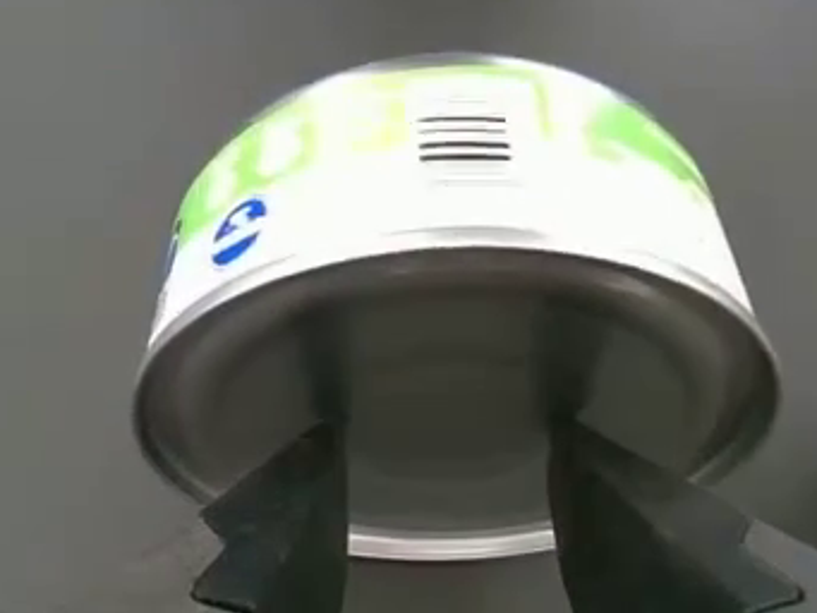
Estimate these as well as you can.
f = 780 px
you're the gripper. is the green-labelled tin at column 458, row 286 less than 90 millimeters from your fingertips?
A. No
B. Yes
B. Yes
